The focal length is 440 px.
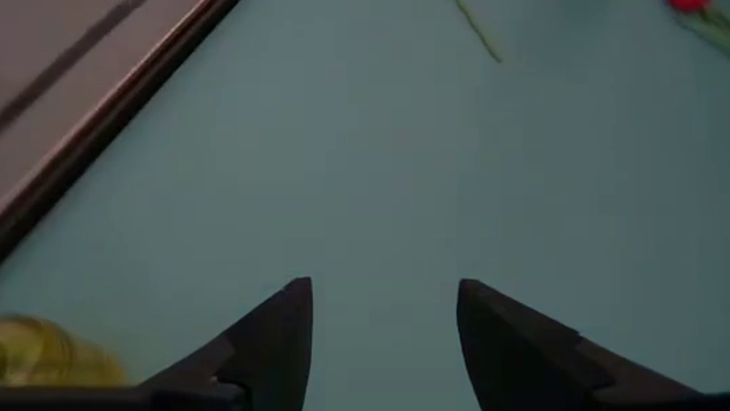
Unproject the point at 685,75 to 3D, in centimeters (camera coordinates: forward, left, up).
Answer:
(51.5, -36.2, 14.6)

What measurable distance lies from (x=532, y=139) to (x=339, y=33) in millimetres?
239

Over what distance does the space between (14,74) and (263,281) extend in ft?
1.145

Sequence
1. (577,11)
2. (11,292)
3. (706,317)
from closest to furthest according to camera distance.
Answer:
(11,292) < (706,317) < (577,11)

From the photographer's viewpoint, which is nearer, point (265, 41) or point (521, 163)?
point (521, 163)

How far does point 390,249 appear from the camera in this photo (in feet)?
1.237

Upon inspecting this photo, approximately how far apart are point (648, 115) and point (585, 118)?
0.072m

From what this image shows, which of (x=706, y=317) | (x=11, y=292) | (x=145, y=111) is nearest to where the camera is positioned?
(x=11, y=292)

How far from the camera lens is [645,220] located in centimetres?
41.5

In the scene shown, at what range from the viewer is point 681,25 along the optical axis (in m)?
0.557

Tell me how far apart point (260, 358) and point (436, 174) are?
369 millimetres

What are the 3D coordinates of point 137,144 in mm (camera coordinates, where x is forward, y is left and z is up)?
(405, 212, 57)

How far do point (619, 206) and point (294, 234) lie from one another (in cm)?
30.3

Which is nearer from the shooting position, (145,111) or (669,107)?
(145,111)

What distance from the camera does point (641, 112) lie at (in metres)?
0.481

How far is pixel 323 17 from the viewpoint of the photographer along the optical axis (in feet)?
1.682

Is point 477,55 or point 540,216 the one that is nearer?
point 540,216

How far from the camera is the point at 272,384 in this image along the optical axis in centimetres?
6.7

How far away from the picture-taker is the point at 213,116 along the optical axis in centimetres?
42.9

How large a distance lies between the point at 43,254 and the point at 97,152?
10.2 cm

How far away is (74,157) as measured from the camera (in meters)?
0.376

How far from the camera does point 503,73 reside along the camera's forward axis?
493mm

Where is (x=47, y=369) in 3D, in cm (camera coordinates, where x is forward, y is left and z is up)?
(22.8, 17.2, -8.9)
